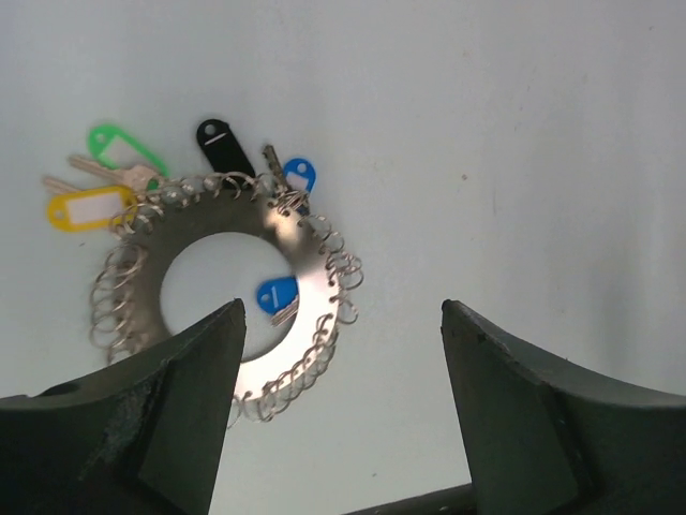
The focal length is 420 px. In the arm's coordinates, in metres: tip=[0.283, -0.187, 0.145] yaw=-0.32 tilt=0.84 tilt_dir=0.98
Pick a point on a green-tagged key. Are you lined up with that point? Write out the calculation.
Green-tagged key: pixel (115, 149)
Where the gripper would land if lowered straight down: (286, 270)
Offset right in the picture ≈ -0.101 m
Offset up in the picture ≈ 0.077 m
Picture right, in the arm's axes = (cos(yaw), sin(yaw)) = (cos(-0.32), sin(-0.32)) = (0.949, -0.315)
Picture up, in the arm's axes = (-sin(yaw), cos(yaw)) = (0.315, 0.949)
Move = offset right × picture right + offset up × picture up = -0.101 × (0.949, -0.315) + 0.077 × (0.315, 0.949) = (-0.072, 0.105) m
Target = tip + move = (0.283, -0.187) + (-0.072, 0.105) = (0.211, -0.082) m
Distance to move = √((-0.072)² + 0.105²) = 0.127 m
Lined up (within 0.02 m)? 0.127 ≥ 0.02, so no
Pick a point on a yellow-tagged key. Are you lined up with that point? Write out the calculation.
Yellow-tagged key: pixel (87, 209)
Where the gripper would land if lowered straight down: (286, 270)
Offset right in the picture ≈ -0.118 m
Offset up in the picture ≈ 0.041 m
Picture right, in the arm's axes = (cos(yaw), sin(yaw)) = (cos(-0.32), sin(-0.32)) = (0.949, -0.315)
Picture up, in the arm's axes = (-sin(yaw), cos(yaw)) = (0.315, 0.949)
Move = offset right × picture right + offset up × picture up = -0.118 × (0.949, -0.315) + 0.041 × (0.315, 0.949) = (-0.099, 0.076) m
Target = tip + move = (0.283, -0.187) + (-0.099, 0.076) = (0.184, -0.111) m
Distance to move = √((-0.099)² + 0.076²) = 0.125 m
Lined up (within 0.02 m)? 0.125 ≥ 0.02, so no
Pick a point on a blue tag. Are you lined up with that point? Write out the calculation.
Blue tag: pixel (274, 294)
Where the gripper would land if lowered straight down: (286, 270)
Offset right in the picture ≈ -0.008 m
Offset up in the picture ≈ -0.015 m
Picture right, in the arm's axes = (cos(yaw), sin(yaw)) = (cos(-0.32), sin(-0.32)) = (0.949, -0.315)
Picture up, in the arm's axes = (-sin(yaw), cos(yaw)) = (0.315, 0.949)
Move = offset right × picture right + offset up × picture up = -0.008 × (0.949, -0.315) + (-0.015) × (0.315, 0.949) = (-0.012, -0.012) m
Target = tip + move = (0.283, -0.187) + (-0.012, -0.012) = (0.271, -0.199) m
Distance to move = √((-0.012)² + (-0.012)²) = 0.017 m
Lined up (within 0.02 m)? 0.017 < 0.02, so yes
